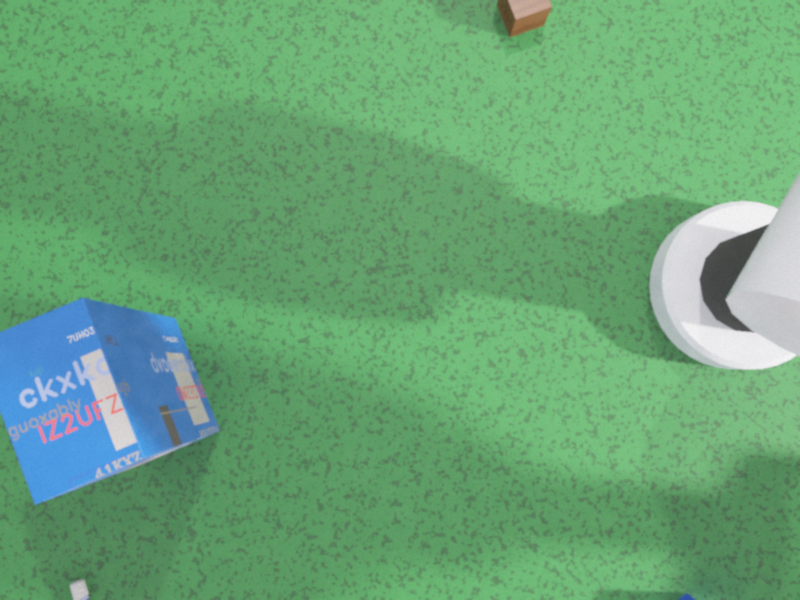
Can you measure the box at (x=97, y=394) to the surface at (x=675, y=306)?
40.7 centimetres
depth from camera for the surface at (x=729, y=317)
51.5 centimetres
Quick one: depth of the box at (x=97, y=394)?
39.5 centimetres
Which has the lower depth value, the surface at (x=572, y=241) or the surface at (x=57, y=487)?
the surface at (x=57, y=487)
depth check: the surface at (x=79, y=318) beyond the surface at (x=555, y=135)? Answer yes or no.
no
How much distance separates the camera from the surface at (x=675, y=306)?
53.8 centimetres
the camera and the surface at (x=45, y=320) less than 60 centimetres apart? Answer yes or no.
yes
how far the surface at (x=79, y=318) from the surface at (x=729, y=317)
43.6 centimetres
